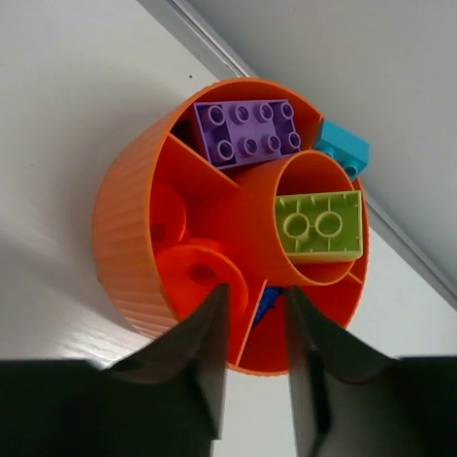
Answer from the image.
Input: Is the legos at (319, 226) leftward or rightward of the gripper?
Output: I'd say right.
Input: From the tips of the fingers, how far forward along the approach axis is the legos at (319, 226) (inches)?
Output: Approx. 1.8 inches.
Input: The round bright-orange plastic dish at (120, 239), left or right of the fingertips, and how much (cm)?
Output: About 5.8 centimetres left, I think.
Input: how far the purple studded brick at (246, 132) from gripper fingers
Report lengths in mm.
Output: roughly 82 millimetres
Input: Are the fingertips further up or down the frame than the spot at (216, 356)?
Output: In the frame, the fingertips appear further up.
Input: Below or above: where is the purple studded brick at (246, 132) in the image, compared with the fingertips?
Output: In the image, the purple studded brick at (246, 132) is above the fingertips.
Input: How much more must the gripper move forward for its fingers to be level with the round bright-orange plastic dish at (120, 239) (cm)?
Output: Close to 2.5 centimetres.
